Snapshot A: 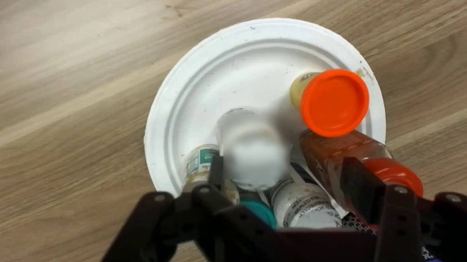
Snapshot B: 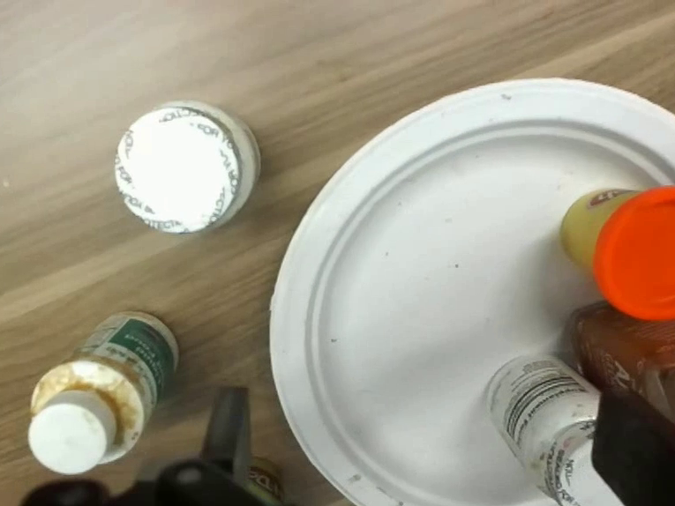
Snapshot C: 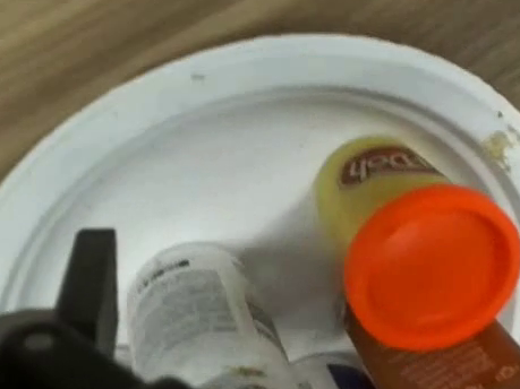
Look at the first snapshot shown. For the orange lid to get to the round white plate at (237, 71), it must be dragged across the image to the left.
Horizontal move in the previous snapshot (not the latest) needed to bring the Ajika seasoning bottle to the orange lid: right.
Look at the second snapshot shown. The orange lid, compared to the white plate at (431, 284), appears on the right side in the image.
